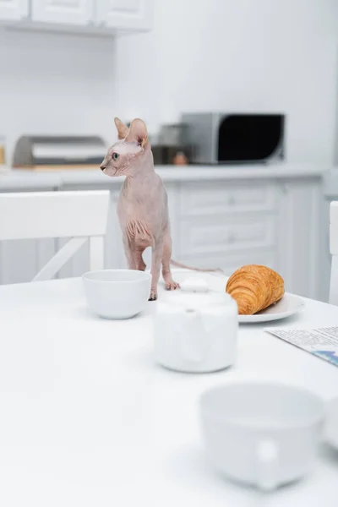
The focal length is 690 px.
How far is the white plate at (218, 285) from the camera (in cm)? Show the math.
Edges: (171, 270), (302, 309)
Physical span ~ 21.5 cm
Span in pixels = sqrt((302 - 171)**2 + (309 - 270)**2) = 137 px
Depth = focal length * physical span / span in pixels = 690 * 21.5 / 137 = 108.3 cm
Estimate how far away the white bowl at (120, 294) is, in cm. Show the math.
Edges: (84, 291), (149, 291)
Physical span ~ 9.7 cm
Span in pixels = 149 - 84 = 65 px
Depth = focal length * physical span / span in pixels = 690 * 9.7 / 65 = 103.0 cm
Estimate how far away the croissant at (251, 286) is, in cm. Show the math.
Edges: (225, 289), (284, 289)
Physical span ~ 8.8 cm
Span in pixels = 284 - 225 = 59 px
Depth = focal length * physical span / span in pixels = 690 * 8.8 / 59 = 102.9 cm
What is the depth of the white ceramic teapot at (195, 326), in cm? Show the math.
Edges: (153, 329), (238, 329)
Physical span ~ 9.4 cm
Span in pixels = 238 - 153 = 85 px
Depth = focal length * physical span / span in pixels = 690 * 9.4 / 85 = 76.3 cm
